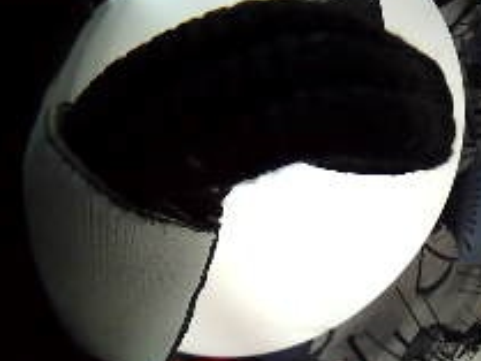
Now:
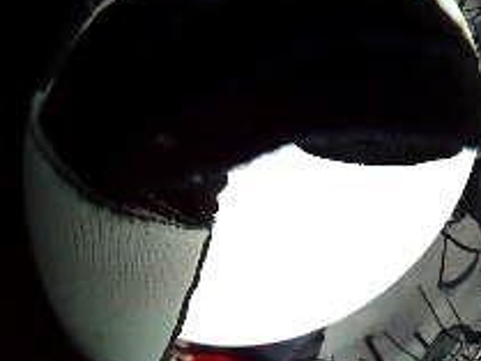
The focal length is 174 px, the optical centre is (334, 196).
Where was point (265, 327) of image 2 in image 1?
[273, 338]
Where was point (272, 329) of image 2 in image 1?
[279, 339]
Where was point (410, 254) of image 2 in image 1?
[393, 271]
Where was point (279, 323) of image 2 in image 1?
[285, 333]
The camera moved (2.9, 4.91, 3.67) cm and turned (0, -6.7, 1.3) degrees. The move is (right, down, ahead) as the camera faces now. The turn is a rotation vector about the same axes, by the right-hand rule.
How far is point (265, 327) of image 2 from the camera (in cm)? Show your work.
Match in image 1: (273, 338)
Lens distortion: too large to triangulate
Depth ≈ 19.4 cm
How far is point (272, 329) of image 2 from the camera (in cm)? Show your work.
Match in image 1: (279, 339)
Lens distortion: too large to triangulate
Depth ≈ 19.8 cm
